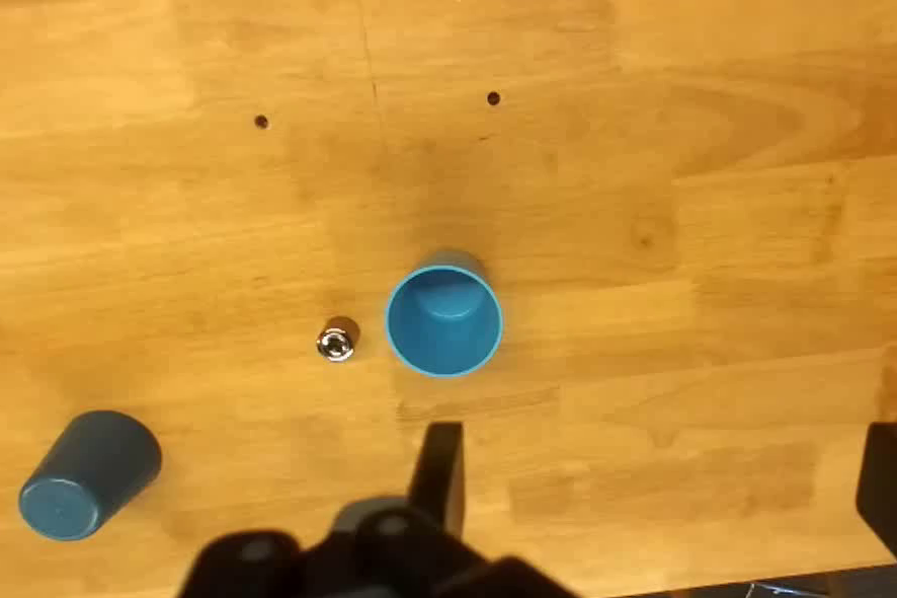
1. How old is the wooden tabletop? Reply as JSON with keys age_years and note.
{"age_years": null, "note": "can't tell the tabletop's age from a photo"}
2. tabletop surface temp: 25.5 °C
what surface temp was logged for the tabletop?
25.5 °C
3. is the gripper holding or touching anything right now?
No, the jaws are open and nothing is between them.
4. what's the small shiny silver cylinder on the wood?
It looks like a metal socket, the kind used with a ratchet wrench.
5. teleop here, will the inverted dark-blue cup at (90, 474) fit between the pads at 100 millimetres open? Write 1 for yes and 0 for no.
1
